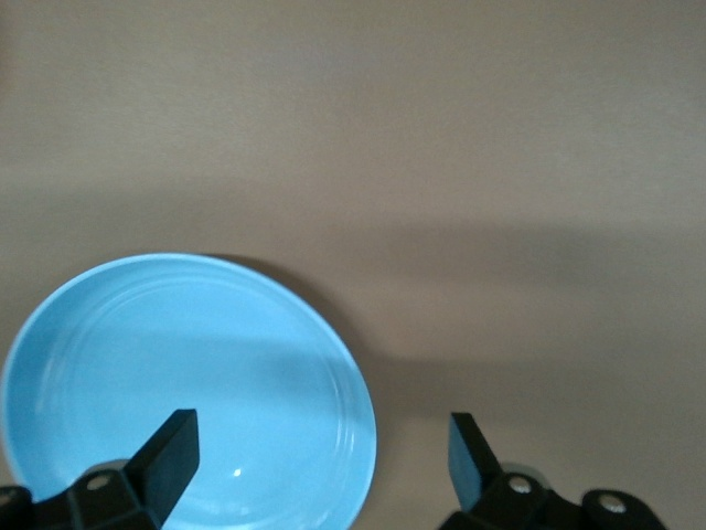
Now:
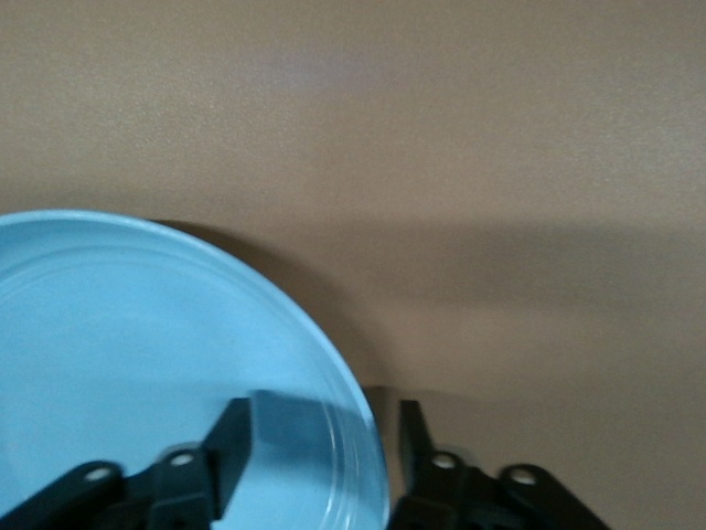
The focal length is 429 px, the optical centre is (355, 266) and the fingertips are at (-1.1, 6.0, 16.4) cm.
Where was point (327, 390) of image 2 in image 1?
[322, 349]
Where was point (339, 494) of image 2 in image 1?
[344, 421]
